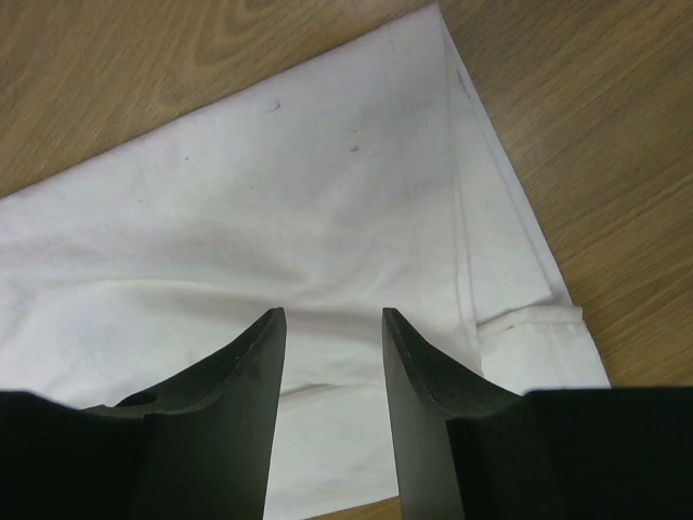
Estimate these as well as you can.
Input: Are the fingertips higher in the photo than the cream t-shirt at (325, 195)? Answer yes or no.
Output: no
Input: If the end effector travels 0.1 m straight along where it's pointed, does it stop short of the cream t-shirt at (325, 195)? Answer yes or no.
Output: no
